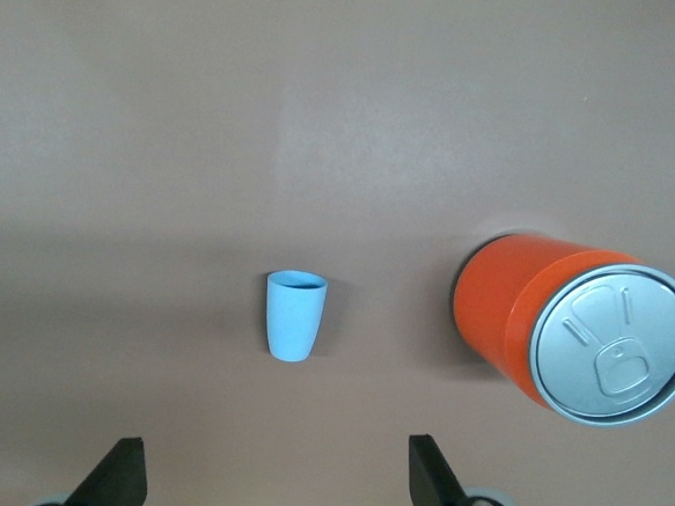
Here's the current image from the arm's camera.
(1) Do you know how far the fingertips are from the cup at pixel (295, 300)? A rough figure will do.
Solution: 0.40 metres.
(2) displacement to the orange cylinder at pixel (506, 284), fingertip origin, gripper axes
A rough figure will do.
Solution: 0.23 metres right, 0.02 metres up, 0.33 metres forward.
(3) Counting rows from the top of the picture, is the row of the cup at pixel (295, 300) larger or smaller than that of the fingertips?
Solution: Smaller.
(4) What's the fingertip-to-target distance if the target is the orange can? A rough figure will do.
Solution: 0.36 metres.
